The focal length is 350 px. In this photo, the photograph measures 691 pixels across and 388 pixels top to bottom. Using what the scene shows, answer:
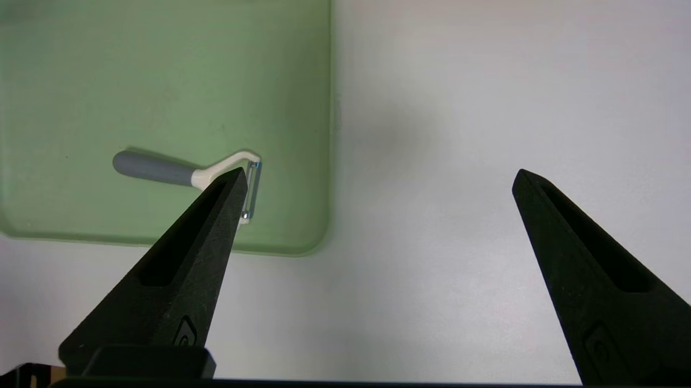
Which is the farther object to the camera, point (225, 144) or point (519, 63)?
point (225, 144)

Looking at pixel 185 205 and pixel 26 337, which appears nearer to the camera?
pixel 185 205

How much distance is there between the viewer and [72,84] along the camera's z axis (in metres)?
0.357

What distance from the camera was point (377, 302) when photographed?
303 millimetres

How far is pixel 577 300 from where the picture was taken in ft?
0.258

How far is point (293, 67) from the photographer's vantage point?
0.309m

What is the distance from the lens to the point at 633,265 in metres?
0.073

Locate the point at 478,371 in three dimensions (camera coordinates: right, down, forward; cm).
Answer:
(10.8, 14.5, 28.8)

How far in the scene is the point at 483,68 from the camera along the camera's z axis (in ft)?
0.914

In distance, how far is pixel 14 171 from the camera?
0.377 meters

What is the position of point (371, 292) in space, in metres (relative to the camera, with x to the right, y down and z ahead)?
(0.020, 0.084, 0.304)

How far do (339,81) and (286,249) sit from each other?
0.156 metres

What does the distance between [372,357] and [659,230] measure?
0.802 feet

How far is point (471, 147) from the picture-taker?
283 millimetres

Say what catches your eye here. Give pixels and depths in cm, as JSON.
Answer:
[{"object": "grey handle", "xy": [162, 170], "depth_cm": 32.0}, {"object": "white table", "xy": [432, 134], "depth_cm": 28.9}, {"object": "green tray", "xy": [162, 81], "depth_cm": 33.6}]

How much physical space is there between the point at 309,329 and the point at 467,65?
265 mm

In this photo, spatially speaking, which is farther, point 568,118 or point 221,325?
point 221,325

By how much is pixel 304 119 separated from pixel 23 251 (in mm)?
350
